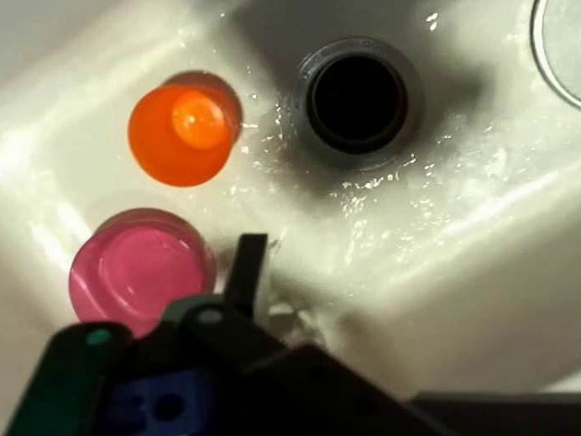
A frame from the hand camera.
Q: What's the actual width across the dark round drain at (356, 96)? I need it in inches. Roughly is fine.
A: About 3 in.
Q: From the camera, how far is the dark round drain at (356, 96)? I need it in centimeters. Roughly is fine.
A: It's roughly 53 cm from the lens.
